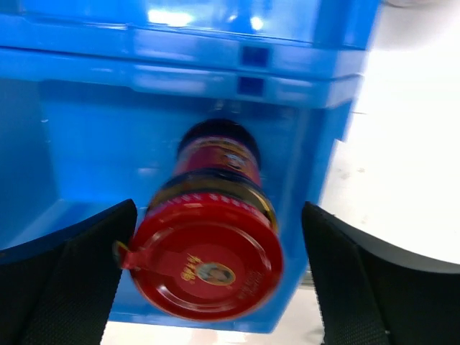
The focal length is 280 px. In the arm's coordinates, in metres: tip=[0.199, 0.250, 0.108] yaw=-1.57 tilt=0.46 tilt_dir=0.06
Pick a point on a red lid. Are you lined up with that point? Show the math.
Red lid: at (203, 259)
Spot straight below the gripper: (218, 208)
Offset right in the picture ≈ -0.003 m
Offset up in the picture ≈ 0.000 m
Picture right, in the arm's axes = (cos(yaw), sin(yaw)) = (cos(-1.57), sin(-1.57)) = (0.001, -1.000)
Picture up, in the arm's axes = (-sin(yaw), cos(yaw)) = (1.000, 0.001)
Move = offset right × picture right + offset up × picture up = -0.003 × (0.001, -1.000) + 0.000 × (1.000, 0.001) = (0.000, 0.003) m
Goal = tip + move = (0.199, 0.250) + (0.000, 0.003) = (0.199, 0.253) m
Distance to move = √(0.000² + 0.003²) = 0.003 m
Lined up (within 0.02 m)? 0.003 < 0.02, so yes
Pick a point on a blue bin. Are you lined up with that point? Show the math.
Blue bin: at (120, 123)
Spot straight below the gripper: (218, 208)
Offset right in the picture ≈ -0.087 m
Offset up in the picture ≈ 0.020 m
Picture right, in the arm's axes = (cos(yaw), sin(yaw)) = (cos(-1.57), sin(-1.57)) = (0.001, -1.000)
Picture up, in the arm's axes = (-sin(yaw), cos(yaw)) = (1.000, 0.001)
Move = offset right × picture right + offset up × picture up = -0.087 × (0.001, -1.000) + 0.020 × (1.000, 0.001) = (0.020, 0.087) m
Goal = tip + move = (0.199, 0.250) + (0.020, 0.087) = (0.219, 0.337) m
Distance to move = √(0.020² + 0.087²) = 0.089 m
Lined up (within 0.02 m)? 0.089 ≥ 0.02, so no
